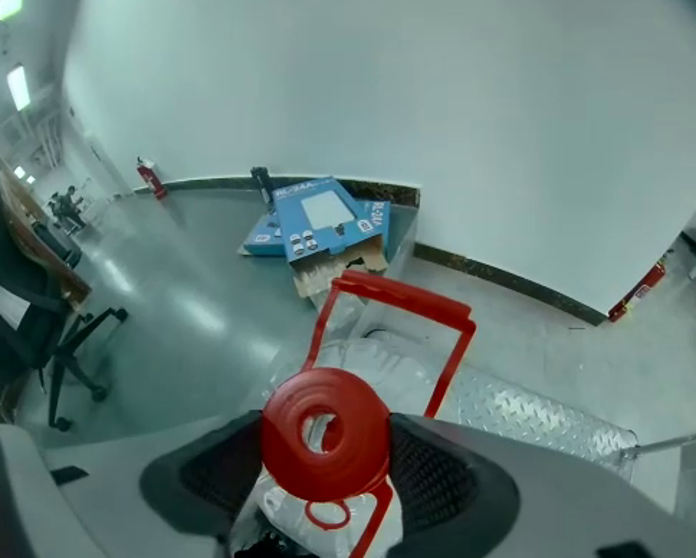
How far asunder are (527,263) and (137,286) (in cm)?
184.1

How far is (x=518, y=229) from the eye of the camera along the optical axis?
0.743 m

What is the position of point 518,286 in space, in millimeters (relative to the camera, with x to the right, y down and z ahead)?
(805, 18, 896)

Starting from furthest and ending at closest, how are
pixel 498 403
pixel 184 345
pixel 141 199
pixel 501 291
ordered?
pixel 141 199 > pixel 501 291 > pixel 184 345 > pixel 498 403

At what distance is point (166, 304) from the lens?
723 millimetres

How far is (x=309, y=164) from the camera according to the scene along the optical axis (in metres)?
0.987

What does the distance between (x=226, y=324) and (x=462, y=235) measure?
980mm

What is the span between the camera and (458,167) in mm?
712

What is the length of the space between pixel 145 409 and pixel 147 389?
7.0 centimetres

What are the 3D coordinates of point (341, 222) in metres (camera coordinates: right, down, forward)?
(-0.020, -0.184, 0.699)

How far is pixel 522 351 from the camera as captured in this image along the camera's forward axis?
727mm

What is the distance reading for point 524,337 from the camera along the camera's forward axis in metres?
0.766

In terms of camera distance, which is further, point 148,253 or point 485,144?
point 148,253

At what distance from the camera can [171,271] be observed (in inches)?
33.64

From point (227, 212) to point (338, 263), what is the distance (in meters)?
0.877

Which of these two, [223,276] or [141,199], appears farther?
[141,199]

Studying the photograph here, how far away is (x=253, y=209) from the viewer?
108.2 cm

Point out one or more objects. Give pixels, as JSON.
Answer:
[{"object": "red cap", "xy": [324, 432]}]
